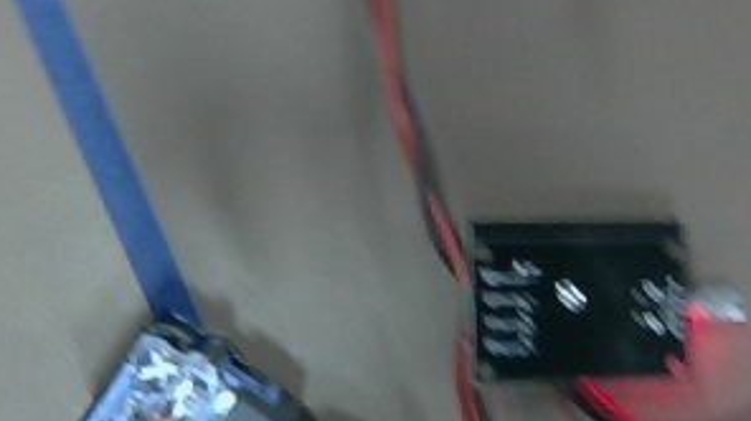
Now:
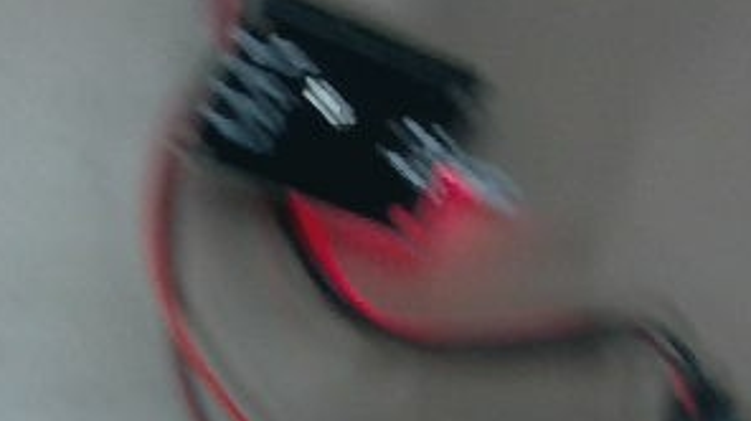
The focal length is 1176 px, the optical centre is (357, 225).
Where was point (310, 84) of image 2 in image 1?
[561, 297]
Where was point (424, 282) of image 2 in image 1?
[710, 406]
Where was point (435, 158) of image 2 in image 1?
[674, 304]
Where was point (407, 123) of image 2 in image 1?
[644, 286]
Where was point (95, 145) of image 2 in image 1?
[413, 405]
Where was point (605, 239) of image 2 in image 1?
out of view
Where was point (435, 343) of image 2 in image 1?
out of view
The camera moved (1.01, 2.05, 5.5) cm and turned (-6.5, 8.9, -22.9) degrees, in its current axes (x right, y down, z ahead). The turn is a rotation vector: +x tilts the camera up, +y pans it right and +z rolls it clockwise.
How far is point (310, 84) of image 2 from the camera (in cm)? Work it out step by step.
Same point in image 1: (561, 297)
Lens distortion: small
With the camera's turn undone = (561, 297) rotated by (6.5, -8.9, 22.9) degrees = (363, 203)
Disparity in y = 203 − 84 = 119 px
Pixels from centre = 203 − 225 = -22 px
Depth = (focal length × move down − pixels from centre × move ahead) ÷ disparity = (1176 × 2.05 − (-22) × 5.5) ÷ 119 = (2410.8 − (-121)) ÷ 119 = 2531.8 ÷ 119 = 21.3 cm
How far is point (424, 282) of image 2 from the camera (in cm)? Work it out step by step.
Same point in image 1: (710, 406)
Lens distortion: small
With the camera's turn undone = (710, 406) rotated by (6.5, -8.9, 22.9) degrees = (452, 353)
Disparity in y = 353 − 282 = 71 px
Pixels from centre = 353 − 225 = 128 px
Depth = (focal length × move down − pixels from centre × move ahead) ÷ disparity = (1176 × 2.05 − 128 × 5.5) ÷ 71 = (2410.8 − 704) ÷ 71 = 1706.8 ÷ 71 = 24.0 cm
